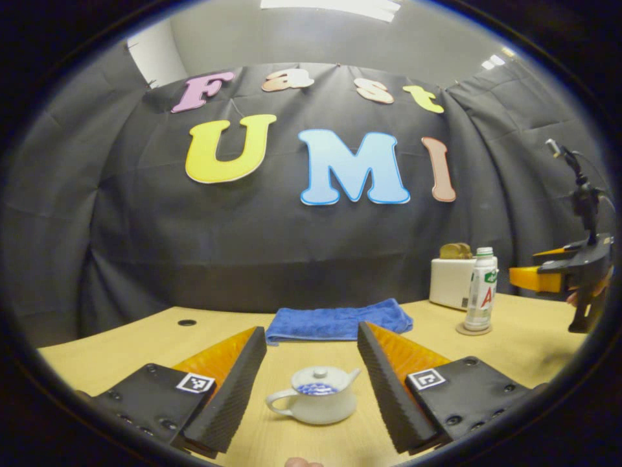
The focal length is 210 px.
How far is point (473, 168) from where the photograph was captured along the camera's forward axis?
27.39 inches

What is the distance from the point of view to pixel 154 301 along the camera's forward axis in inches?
22.73

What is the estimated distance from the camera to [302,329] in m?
0.44

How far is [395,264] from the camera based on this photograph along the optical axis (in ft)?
2.12

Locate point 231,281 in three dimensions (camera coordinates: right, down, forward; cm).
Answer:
(-25.3, 17.2, 61.0)

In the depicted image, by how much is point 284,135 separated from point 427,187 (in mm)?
579

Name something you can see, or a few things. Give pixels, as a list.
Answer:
- lidded teapot (314, 402)

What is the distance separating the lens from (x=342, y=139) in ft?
2.25

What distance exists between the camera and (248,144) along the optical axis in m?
0.65

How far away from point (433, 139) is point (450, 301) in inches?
30.24

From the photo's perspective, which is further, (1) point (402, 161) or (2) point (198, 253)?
(1) point (402, 161)

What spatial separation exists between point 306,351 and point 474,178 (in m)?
1.00

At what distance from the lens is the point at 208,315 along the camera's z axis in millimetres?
573

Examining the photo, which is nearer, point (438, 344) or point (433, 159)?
point (438, 344)

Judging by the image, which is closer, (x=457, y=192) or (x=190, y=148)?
(x=190, y=148)

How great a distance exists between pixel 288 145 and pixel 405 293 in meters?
0.72

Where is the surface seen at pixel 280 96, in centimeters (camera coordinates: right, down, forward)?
(-12.7, -68.1, 70.9)

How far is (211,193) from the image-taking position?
2.028 feet
